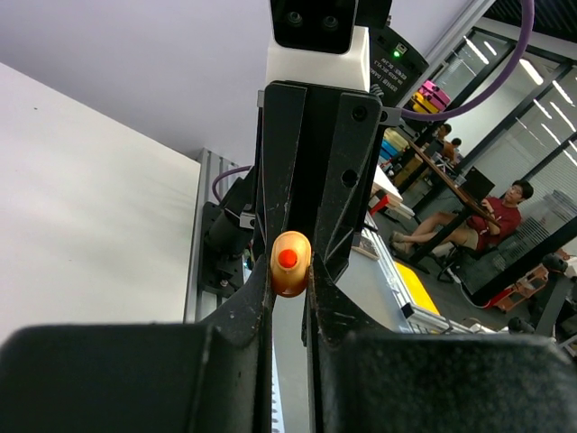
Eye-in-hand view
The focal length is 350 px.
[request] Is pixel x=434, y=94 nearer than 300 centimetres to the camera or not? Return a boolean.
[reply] false
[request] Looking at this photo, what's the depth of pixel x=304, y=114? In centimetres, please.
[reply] I'd estimate 19.0 centimetres.
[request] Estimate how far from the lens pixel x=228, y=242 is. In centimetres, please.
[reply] Around 53.1 centimetres.
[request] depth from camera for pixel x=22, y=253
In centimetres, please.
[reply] Looks like 36.6 centimetres.
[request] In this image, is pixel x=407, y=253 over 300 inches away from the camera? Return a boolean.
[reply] false
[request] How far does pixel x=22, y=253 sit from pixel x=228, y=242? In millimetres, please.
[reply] Just about 249 millimetres.
